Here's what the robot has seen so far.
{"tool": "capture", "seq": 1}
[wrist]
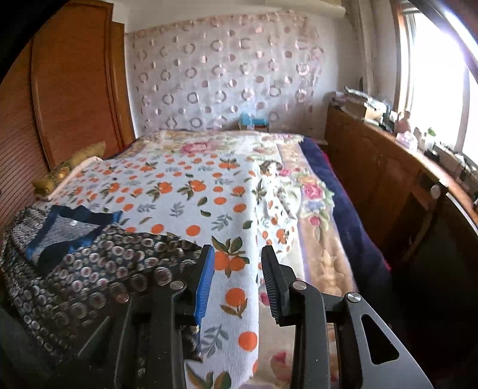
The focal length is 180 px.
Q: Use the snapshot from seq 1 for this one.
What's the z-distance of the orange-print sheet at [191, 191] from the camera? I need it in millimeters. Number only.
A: 334
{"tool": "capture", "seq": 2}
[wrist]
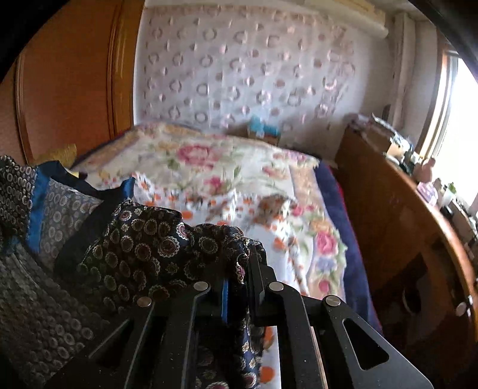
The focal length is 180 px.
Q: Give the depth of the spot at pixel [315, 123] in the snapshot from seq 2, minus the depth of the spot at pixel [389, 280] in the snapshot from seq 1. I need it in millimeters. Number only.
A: 1305
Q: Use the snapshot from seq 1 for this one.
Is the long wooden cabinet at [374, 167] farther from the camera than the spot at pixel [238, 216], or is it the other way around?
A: long wooden cabinet at [374, 167]
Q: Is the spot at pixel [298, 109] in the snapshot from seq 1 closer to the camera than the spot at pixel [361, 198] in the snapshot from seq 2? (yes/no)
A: No
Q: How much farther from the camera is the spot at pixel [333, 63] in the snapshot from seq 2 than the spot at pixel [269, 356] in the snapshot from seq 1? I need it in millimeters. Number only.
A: 970
